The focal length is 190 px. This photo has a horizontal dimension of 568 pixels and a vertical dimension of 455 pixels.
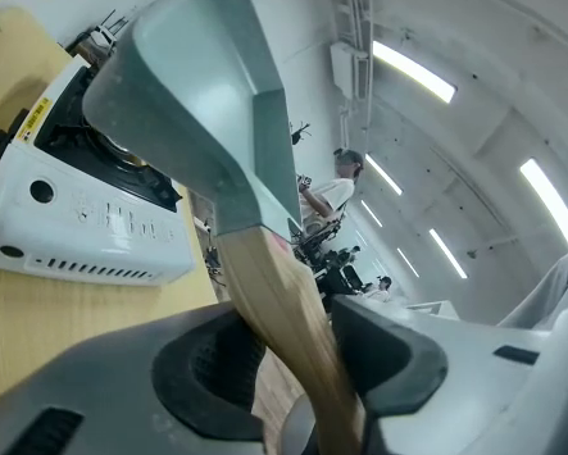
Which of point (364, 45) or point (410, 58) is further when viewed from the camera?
point (364, 45)

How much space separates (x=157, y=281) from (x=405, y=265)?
6.388 meters

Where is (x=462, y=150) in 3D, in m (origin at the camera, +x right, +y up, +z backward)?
(2.637, 1.076, -2.067)

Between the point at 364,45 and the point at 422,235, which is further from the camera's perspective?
the point at 422,235

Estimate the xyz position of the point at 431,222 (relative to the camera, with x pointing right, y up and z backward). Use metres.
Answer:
(3.750, 0.052, -4.193)

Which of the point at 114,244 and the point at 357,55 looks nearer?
the point at 114,244

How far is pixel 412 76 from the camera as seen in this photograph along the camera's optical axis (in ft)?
4.852

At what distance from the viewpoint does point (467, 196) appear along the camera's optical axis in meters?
2.636

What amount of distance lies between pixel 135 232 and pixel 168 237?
0.167 ft

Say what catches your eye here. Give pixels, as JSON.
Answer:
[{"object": "white portable gas stove", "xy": [73, 221]}]

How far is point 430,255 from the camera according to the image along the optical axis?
499.7 centimetres

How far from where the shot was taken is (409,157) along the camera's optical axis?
3577 millimetres

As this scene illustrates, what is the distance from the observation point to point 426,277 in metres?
5.226

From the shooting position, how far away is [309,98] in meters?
3.282

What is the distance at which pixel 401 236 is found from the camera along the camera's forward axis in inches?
213.13

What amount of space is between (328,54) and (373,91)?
1.128 meters

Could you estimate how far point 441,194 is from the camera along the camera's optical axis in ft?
10.742

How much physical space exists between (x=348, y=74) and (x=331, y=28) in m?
0.854
